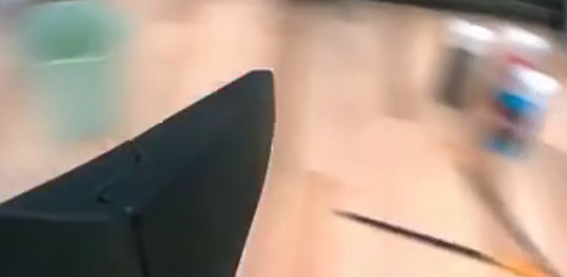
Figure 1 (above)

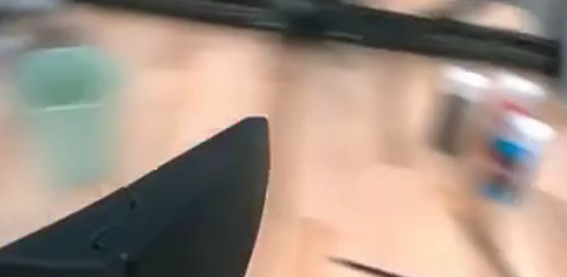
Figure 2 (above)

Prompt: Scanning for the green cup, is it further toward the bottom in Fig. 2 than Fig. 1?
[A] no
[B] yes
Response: B

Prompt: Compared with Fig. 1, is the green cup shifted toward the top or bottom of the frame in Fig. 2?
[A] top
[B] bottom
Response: B

